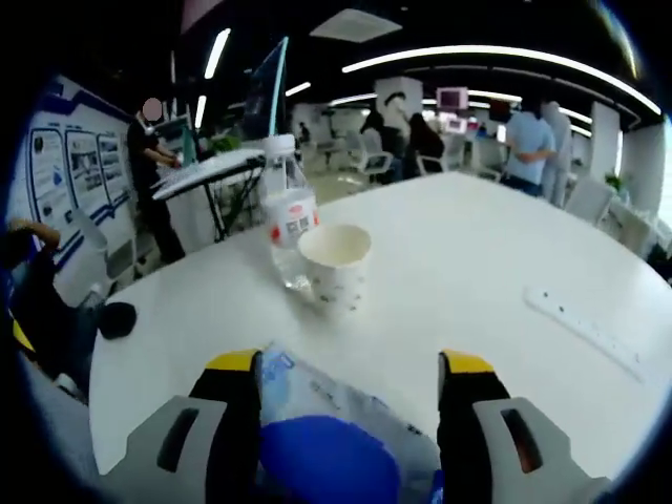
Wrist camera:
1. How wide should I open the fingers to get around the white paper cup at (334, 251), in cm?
Around 5.3 centimetres.
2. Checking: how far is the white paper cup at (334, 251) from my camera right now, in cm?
Around 20.3 centimetres.
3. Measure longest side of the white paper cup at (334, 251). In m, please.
Around 0.090 metres.
